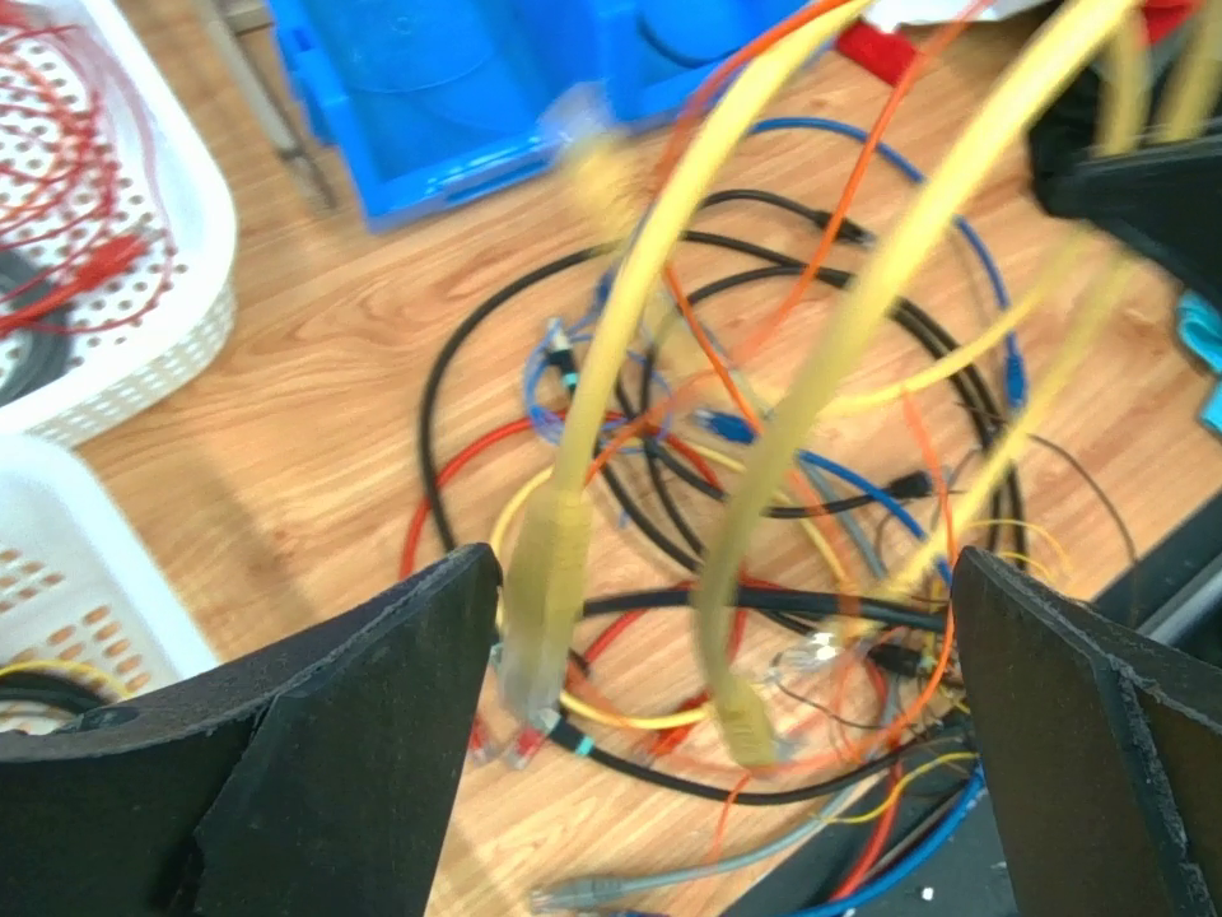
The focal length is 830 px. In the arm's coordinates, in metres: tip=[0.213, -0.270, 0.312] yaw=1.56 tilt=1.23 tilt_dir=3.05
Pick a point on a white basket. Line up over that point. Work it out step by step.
White basket: pixel (138, 361)
Where the gripper would land: (607, 694)
Gap right in the image ≈ -0.209 m
Gap up in the image ≈ 0.123 m
Image right, in the arm's axes = (cos(yaw), sin(yaw)) = (cos(1.56), sin(1.56)) = (0.011, 1.000)
Image up, in the arm's axes = (-sin(yaw), cos(yaw)) = (-1.000, 0.011)
Move = gap right × image right + gap up × image up = -0.209 × (0.011, 1.000) + 0.123 × (-1.000, 0.011) = (-0.125, -0.208) m
Goal = tip + move = (0.213, -0.270) + (-0.125, -0.208) = (0.088, -0.478) m
Length of the move = √((-0.125)² + (-0.208)²) = 0.243 m
Lined up before moving (within 0.02 m)? 0.243 ≥ 0.02, so no
